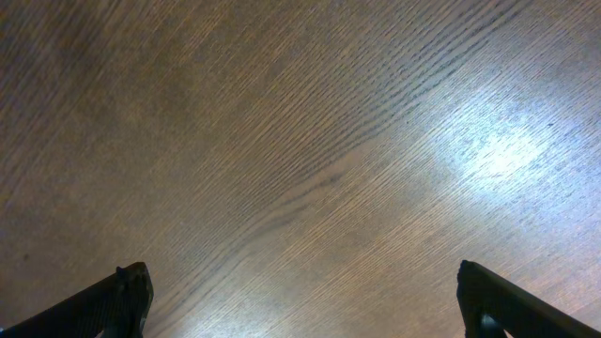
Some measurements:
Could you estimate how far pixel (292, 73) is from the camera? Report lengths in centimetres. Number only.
20.4

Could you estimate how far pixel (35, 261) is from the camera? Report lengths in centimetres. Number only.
26.0

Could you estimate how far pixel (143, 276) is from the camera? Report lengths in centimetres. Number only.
9.4

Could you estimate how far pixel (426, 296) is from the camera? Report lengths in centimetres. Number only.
28.2

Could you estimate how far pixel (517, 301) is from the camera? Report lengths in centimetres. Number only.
6.9

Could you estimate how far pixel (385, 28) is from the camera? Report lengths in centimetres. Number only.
19.4

